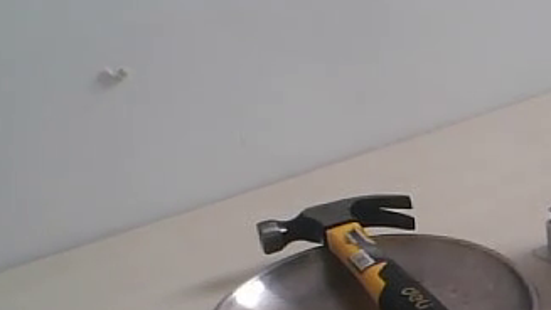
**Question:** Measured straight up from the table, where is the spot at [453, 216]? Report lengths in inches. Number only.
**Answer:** 0.0

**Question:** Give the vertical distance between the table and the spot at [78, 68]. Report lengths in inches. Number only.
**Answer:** 5.5

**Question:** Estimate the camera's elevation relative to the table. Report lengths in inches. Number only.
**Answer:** 11.3

